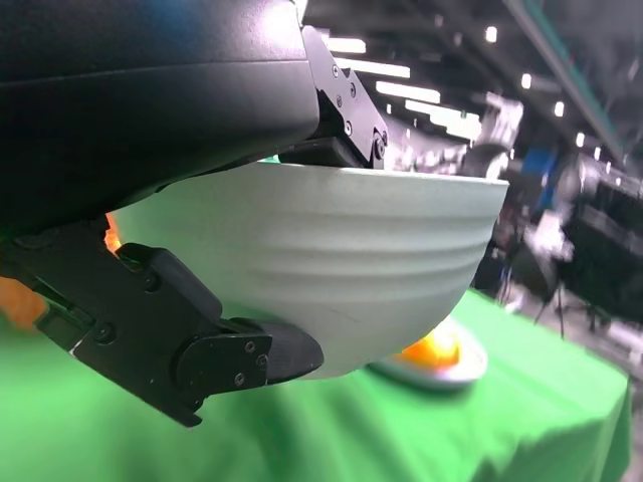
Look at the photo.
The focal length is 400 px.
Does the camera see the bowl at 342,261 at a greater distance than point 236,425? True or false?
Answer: False
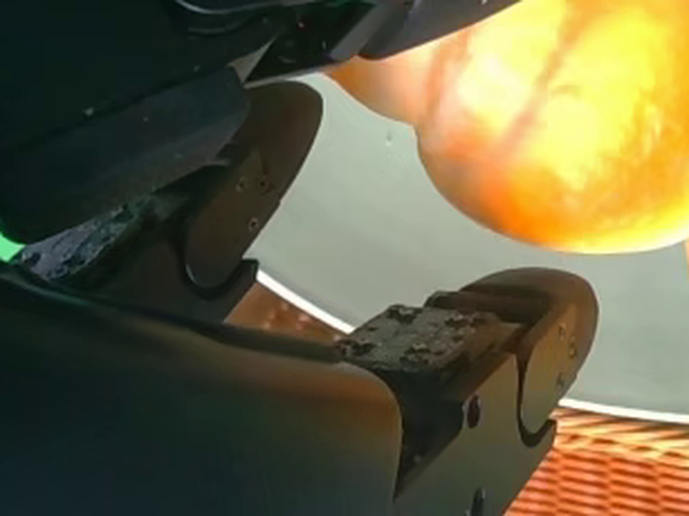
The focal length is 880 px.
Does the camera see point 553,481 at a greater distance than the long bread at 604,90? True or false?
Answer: True
